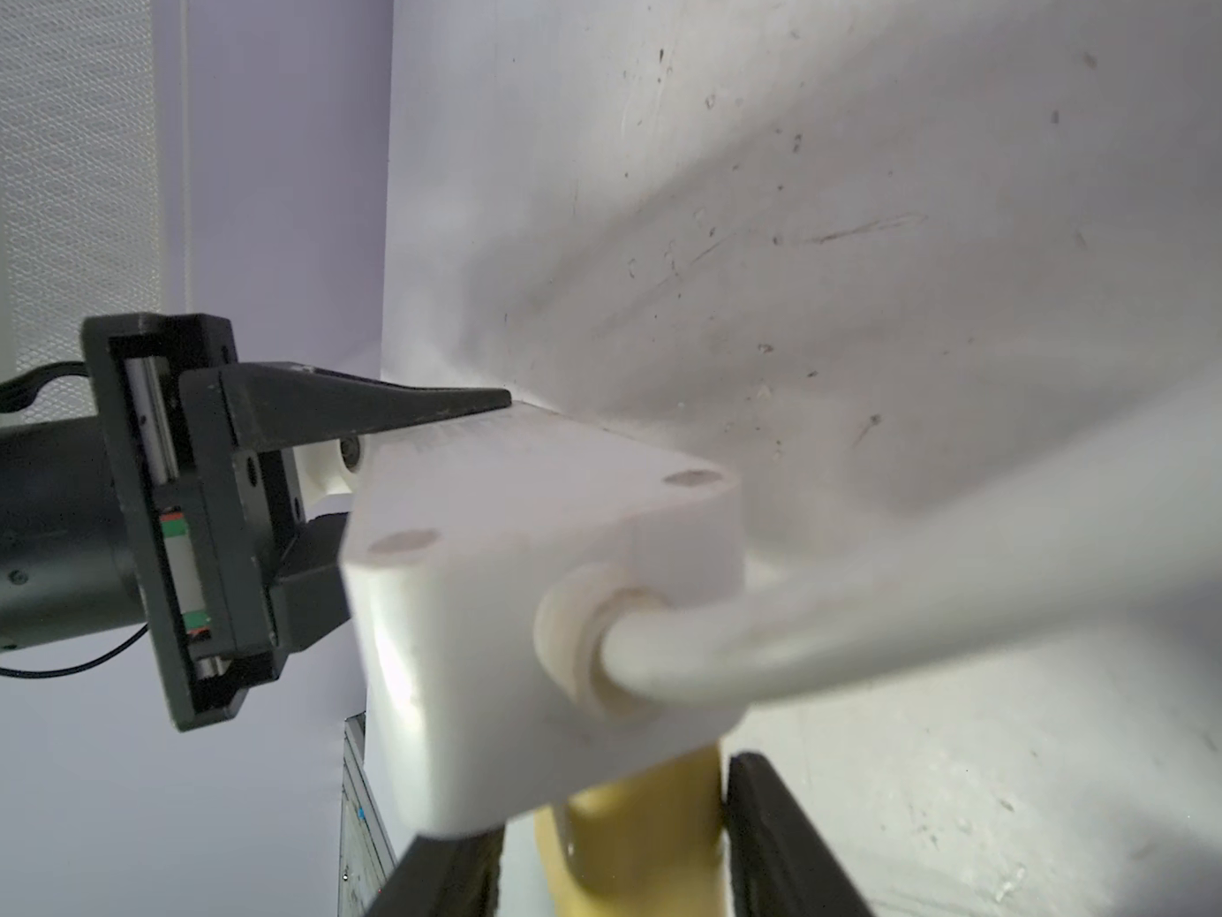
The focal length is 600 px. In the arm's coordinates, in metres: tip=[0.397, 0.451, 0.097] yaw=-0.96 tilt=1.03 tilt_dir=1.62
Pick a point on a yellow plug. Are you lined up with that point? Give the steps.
Yellow plug: pixel (632, 869)
Spot straight below the gripper: (613, 794)
Gap right in the picture ≈ 0.011 m
Gap up in the picture ≈ -0.004 m
Picture right, in the arm's axes = (cos(yaw), sin(yaw)) = (cos(-0.96), sin(-0.96)) = (0.574, -0.819)
Picture up, in the arm's axes = (-sin(yaw), cos(yaw)) = (0.819, 0.574)
Move = gap right × picture right + gap up × picture up = 0.011 × (0.574, -0.819) + (-0.004) × (0.819, 0.574) = (0.003, -0.011) m
Target = tip + move = (0.397, 0.451) + (0.003, -0.011) = (0.400, 0.440) m
Distance to move = √(0.003² + (-0.011)²) = 0.011 m
Lined up (within 0.02 m)? 0.011 < 0.02, so yes
